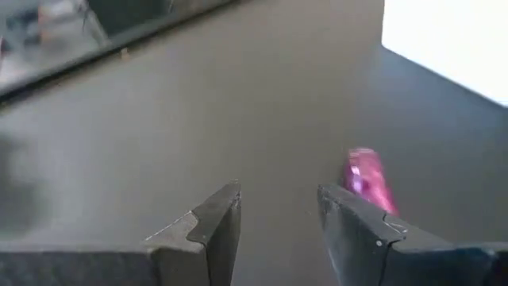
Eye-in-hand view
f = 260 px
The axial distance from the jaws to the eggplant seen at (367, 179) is 6.0 cm.
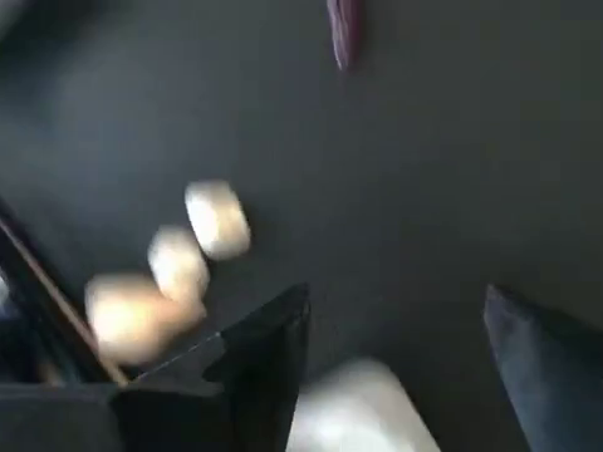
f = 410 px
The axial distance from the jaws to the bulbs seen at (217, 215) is 15.8 cm.
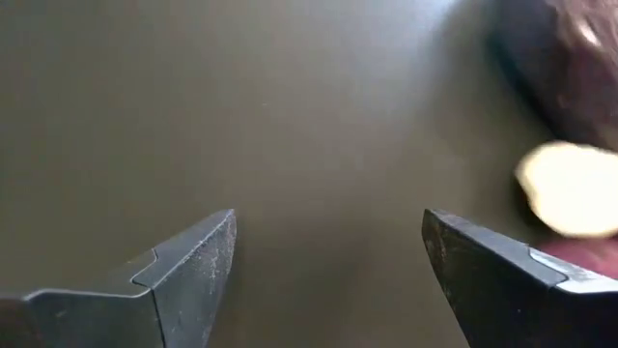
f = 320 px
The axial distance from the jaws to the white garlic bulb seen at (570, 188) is 0.7 cm.
